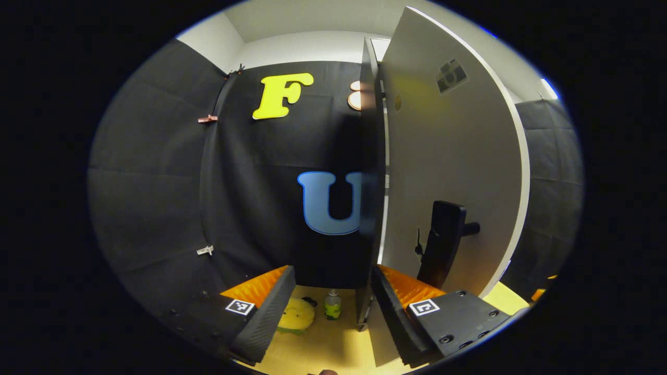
Give the depth of the spot at pixel <294, 74> relative to the camera.

Approximately 0.642 meters.

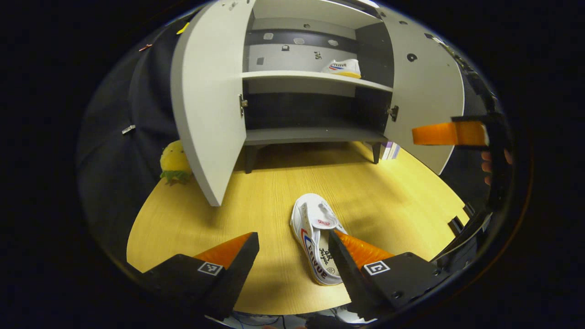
Give the depth of the spot at pixel <200, 198> relative to the camera.

Approximately 0.327 meters.

